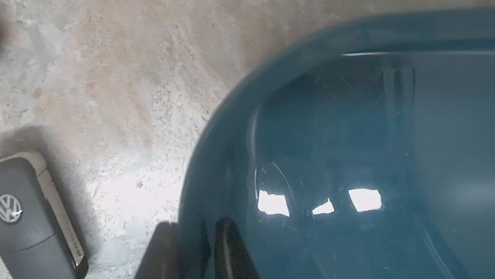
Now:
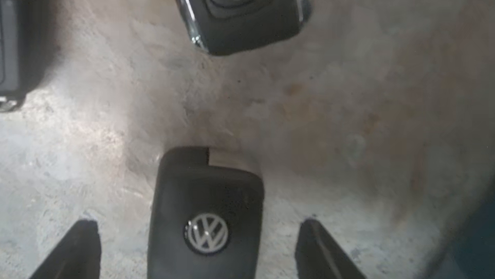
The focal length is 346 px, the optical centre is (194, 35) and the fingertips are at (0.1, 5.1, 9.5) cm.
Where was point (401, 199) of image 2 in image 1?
[141, 129]
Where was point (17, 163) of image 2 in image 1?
out of view
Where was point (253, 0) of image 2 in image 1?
out of view
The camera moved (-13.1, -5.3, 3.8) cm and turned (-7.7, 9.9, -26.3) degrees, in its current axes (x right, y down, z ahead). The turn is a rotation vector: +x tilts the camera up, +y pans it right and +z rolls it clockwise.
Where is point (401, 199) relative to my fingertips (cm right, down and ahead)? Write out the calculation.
Same point in image 1: (141, 129)
Lens distortion: small
With the camera's turn undone = (141, 129) rotated by (7.7, -9.9, 26.3) degrees = (54, 38)
Shift in x = 54 − 401 = -347 px
Pixels from centre = 54 − 194 = -140 px
Depth = (focal length × move right − pixels from centre × move ahead) ÷ shift = (346 × (-13.1) − (-140) × 3.8) ÷ (-347) = (-4532.6 − (-532)) ÷ (-347) = -4000.6 ÷ (-347) = 11.5 cm
Right of the camera ≈ 6.9 cm
Down from the camera ≈ 5.1 cm
From the fingertips = (right, down, depth) − fingertips = (6.9, 5.1, 11.5) − (0.1, 5.1, 9.5) = (6.8, 0.0, 2.0) cm
Would closing now pinch that exact spot? no
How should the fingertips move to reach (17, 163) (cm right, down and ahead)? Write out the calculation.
Same point in image 1: out of view, so can't triangulate
Depth ≈ 12.4 cm
Right of the camera ≈ -6.3 cm
Down from the camera ≈ 4.2 cm
From the fingertips = (right, down, depth) − fingertips = (-6.3, 4.2, 12.4) − (0.1, 5.1, 9.5) = (-6.4, -0.9, 2.9) cm
Would closing now pinch that exact spot? no
